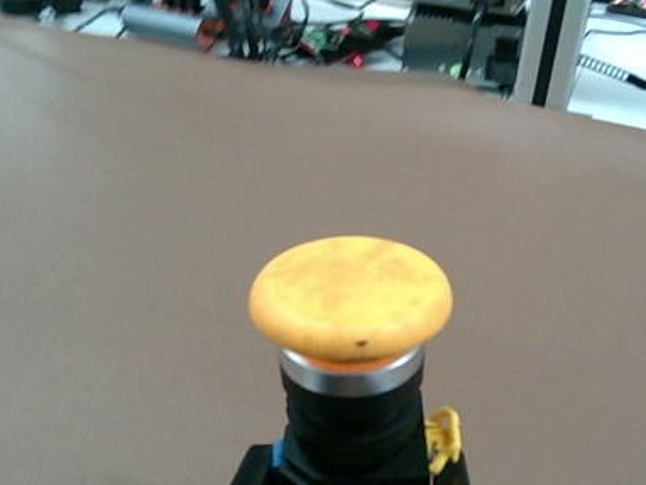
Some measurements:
checking depth order, the point at (x=119, y=272) or the button at pixel (x=352, y=305) nearer the camera? Tell me briefly.
I'd say the button at pixel (x=352, y=305).
checking depth order, the point at (x=186, y=166) or the point at (x=104, y=396) nearer the camera? Tell me briefly.
I'd say the point at (x=104, y=396).
checking depth order, the point at (x=525, y=146) or the point at (x=476, y=239) nearer the camera? Tell me briefly.
I'd say the point at (x=476, y=239).
How far does the button at pixel (x=352, y=305) sit from the point at (x=525, y=146)? Roughly is fine. Tell me briefly.
Somewhere around 35 cm.
Give the depth of the point at (x=481, y=303) relative to the camera. Roughly is fine. Tell me briefly.
Close to 28 cm.
Camera distance of the point at (x=283, y=245)? Roughly is fine. Tell me briefly.
The depth is 32 cm.
Estimate, in the real 3D scene, the distance from the point at (x=104, y=396) to the point at (x=481, y=303). Roughly is fine. Tell me briefly.
15 cm
